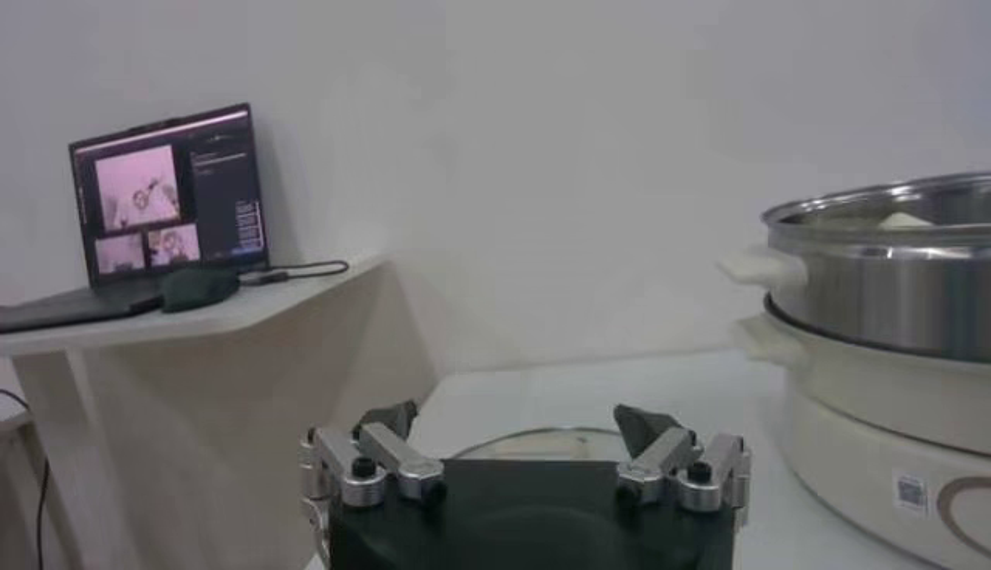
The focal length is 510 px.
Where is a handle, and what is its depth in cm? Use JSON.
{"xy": [765, 268], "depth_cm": 36.7}
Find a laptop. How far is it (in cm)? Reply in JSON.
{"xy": [163, 175], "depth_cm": 81.7}
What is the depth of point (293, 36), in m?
0.759
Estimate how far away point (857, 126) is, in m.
0.631
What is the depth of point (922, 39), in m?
0.600
